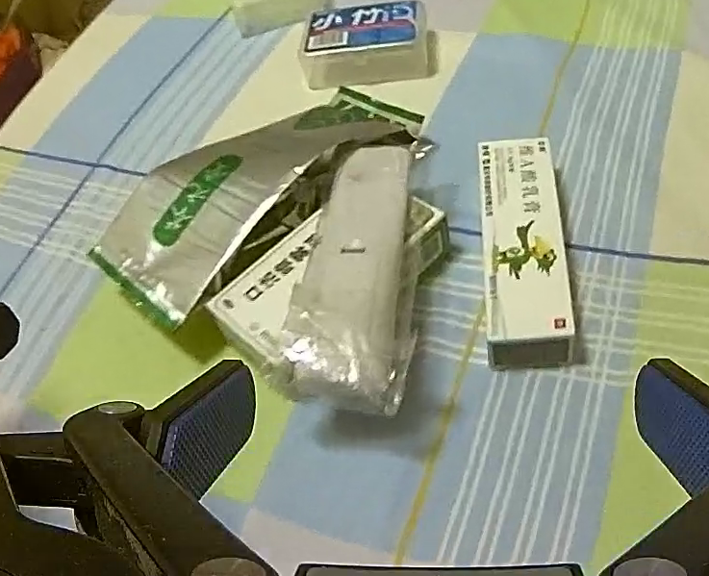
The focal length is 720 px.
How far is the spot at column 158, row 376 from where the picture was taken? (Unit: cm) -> Maybe 35.8 cm.
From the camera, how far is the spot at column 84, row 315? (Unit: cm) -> Its depth is about 39.4 cm.
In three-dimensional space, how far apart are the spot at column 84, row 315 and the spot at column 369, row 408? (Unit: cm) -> About 20.0 cm apart.
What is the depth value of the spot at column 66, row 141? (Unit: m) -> Roughly 0.497 m from the viewpoint.
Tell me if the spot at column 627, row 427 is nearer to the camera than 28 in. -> Yes
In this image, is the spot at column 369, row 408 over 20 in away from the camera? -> No
